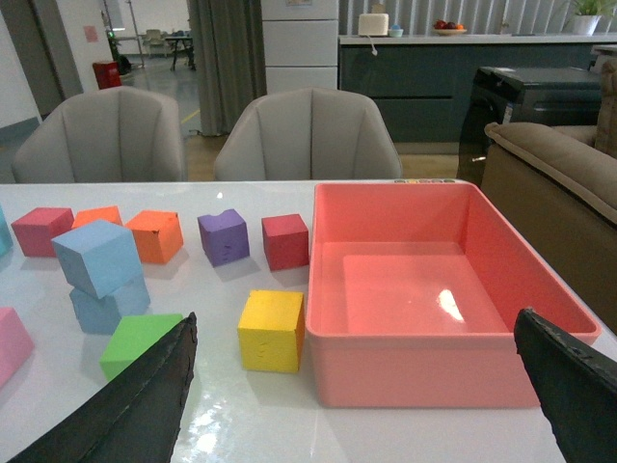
**Tell me the distance from the camera to the surface at (374, 313).
A. 166 mm
B. 286 mm
C. 491 mm**
C

**From the camera's point of view, is the surface at (539, 182) or the surface at (180, 166) farther away?
A. the surface at (180, 166)
B. the surface at (539, 182)**
B

**i need the depth for the surface at (85, 416)
A. 34 mm
B. 67 mm**
B

**Okay, how far behind the surface at (198, 246) does the surface at (499, 115) sit?
A. 711 mm
B. 2054 mm
C. 1208 mm**
C

**Can you tell how far the surface at (90, 204) is from the camera?
A. 1308 mm
B. 803 mm**
B

**how far is the surface at (374, 313) from the surface at (90, 204) in real life
A. 6586 mm
B. 649 mm
C. 3042 mm
D. 1405 mm**
B

